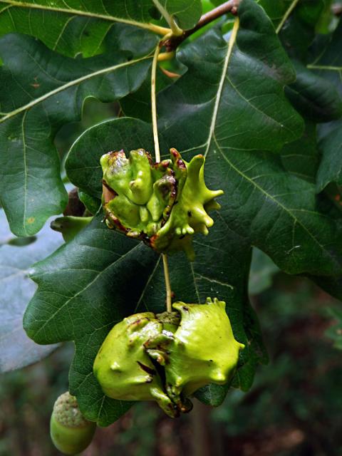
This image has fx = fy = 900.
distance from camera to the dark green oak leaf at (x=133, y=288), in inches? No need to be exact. 9 in
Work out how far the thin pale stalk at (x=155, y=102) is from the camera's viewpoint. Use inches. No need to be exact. 10 in
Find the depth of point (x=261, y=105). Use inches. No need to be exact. 10 in
